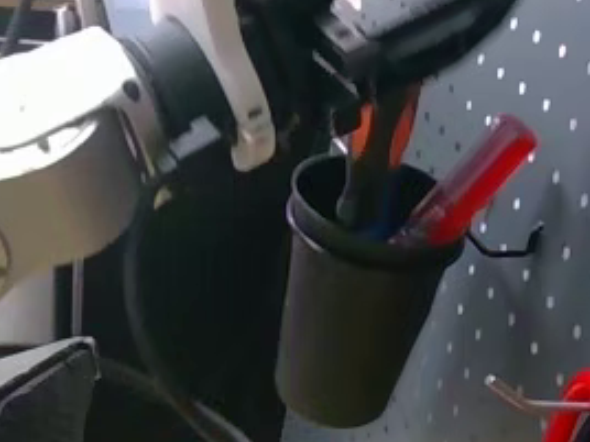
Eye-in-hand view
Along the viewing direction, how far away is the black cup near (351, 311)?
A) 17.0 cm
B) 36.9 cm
B)
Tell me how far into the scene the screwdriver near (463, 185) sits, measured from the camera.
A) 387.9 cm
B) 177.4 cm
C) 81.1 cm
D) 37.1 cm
D)
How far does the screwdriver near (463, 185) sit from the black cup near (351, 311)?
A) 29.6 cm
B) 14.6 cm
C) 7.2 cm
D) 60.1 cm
C)
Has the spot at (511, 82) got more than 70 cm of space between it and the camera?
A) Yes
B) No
B)
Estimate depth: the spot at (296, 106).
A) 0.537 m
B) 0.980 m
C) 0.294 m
C)
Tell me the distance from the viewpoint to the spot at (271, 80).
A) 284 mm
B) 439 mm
A)
